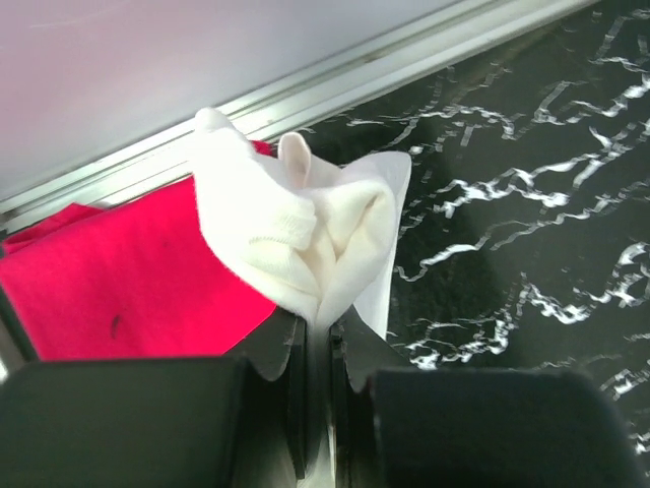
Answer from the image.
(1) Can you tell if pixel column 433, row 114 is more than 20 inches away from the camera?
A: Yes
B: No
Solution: B
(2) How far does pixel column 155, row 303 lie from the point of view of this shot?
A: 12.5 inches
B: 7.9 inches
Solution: A
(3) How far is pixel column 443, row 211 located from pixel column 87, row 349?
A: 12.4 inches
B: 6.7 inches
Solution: A
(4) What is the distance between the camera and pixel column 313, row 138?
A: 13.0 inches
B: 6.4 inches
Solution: A
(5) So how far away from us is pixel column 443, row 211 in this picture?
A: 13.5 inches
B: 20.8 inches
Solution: A
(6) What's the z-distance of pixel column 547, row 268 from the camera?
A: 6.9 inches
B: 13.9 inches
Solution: B
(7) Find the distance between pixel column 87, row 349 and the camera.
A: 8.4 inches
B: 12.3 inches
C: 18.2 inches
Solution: B
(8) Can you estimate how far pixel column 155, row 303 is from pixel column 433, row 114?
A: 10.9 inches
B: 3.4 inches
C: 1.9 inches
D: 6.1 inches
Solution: A
